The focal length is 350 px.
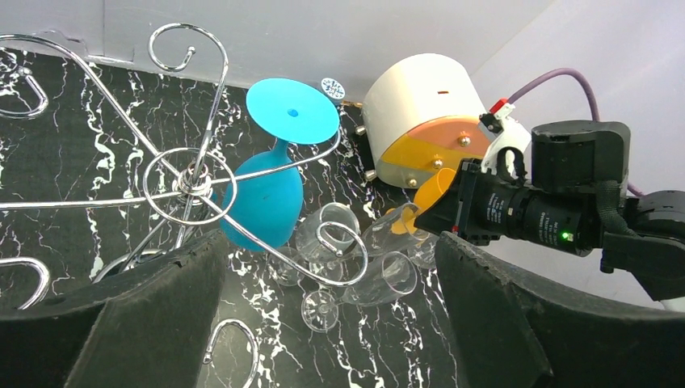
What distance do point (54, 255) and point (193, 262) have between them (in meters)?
0.444

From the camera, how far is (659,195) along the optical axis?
0.294 metres

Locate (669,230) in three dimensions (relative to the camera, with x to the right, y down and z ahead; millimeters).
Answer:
(251, 25, 260)

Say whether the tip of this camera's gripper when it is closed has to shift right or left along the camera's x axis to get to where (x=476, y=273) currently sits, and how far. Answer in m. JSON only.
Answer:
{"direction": "right", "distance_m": 0.045}

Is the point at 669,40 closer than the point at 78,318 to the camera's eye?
No

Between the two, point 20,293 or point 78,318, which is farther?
point 20,293

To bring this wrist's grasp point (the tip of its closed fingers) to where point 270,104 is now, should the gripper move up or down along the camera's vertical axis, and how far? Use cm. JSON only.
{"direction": "up", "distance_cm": 8.9}

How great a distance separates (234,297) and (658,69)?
78.5 centimetres

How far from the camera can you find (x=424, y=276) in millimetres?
728

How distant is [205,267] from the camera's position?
0.124 m

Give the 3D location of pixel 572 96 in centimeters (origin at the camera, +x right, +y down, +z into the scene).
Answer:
(47.4, -20.2, 69.3)

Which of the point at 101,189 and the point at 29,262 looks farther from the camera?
the point at 101,189

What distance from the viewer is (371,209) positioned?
742 mm

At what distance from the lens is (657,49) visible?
580 millimetres

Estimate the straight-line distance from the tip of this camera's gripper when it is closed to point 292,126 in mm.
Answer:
139

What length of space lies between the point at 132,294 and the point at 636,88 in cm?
80.7

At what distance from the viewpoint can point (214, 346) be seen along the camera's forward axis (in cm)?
47.2

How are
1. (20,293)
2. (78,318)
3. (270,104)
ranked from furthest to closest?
(20,293) → (270,104) → (78,318)

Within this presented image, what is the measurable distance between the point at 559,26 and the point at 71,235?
0.943 meters

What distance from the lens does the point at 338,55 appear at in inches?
29.58

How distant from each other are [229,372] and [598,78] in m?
0.813

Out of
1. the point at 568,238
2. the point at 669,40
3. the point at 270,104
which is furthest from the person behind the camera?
the point at 669,40

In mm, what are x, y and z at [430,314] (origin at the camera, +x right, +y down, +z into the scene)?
(186, 231, 689)

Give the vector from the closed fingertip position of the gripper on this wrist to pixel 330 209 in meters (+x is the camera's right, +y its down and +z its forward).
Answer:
(-0.005, -0.002, 0.307)

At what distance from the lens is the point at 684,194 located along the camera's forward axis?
11.34 inches

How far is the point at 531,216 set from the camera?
33.7 cm

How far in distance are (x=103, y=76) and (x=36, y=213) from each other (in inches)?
10.33
